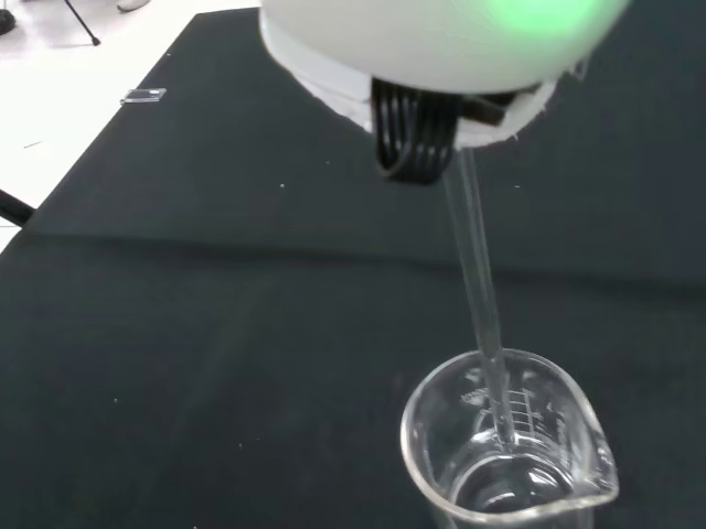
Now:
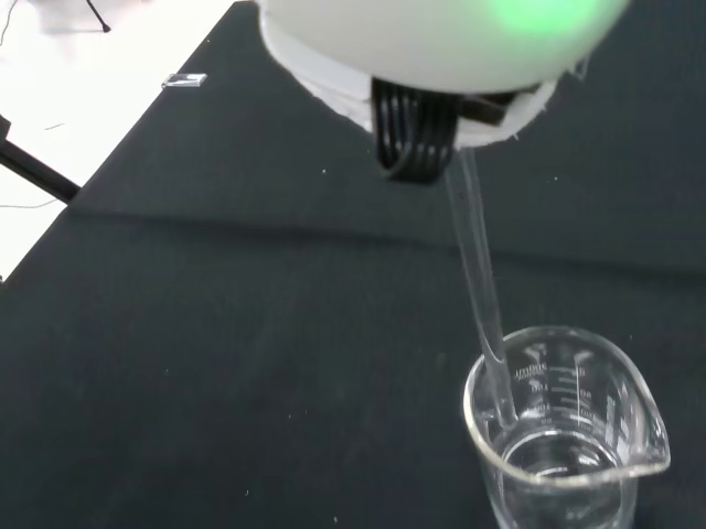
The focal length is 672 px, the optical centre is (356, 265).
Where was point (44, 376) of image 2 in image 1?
out of view
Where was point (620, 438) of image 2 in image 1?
[574, 460]
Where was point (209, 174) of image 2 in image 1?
[165, 192]
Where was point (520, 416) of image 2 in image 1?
[470, 440]
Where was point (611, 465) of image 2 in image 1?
[567, 489]
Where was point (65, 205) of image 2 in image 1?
[19, 229]
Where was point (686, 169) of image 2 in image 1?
[647, 172]
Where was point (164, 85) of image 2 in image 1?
[123, 101]
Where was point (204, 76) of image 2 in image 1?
[163, 91]
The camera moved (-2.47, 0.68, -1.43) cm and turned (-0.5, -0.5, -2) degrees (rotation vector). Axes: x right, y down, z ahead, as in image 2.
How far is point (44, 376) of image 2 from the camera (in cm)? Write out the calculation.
In image 1: out of view, so can't triangulate
Depth ~ 45.5 cm
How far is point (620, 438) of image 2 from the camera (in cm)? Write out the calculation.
In image 1: (574, 460)
Lens distortion: small
Corrected for the turn = (574, 460) rotated by (0.5, 0.5, 2) degrees = (573, 462)
Shift in x = 573 - 620 = -47 px
Pixels from centre = 573 - 356 = 217 px
Depth = (focal length * move right - pixels from centre * move ahead) / shift = (672 * (-2.47) - 217 * (-1.43)) / (-47) = (-1659.84 - (-310.31)) / (-47) = -1349.53 / (-47) = 28.7 cm
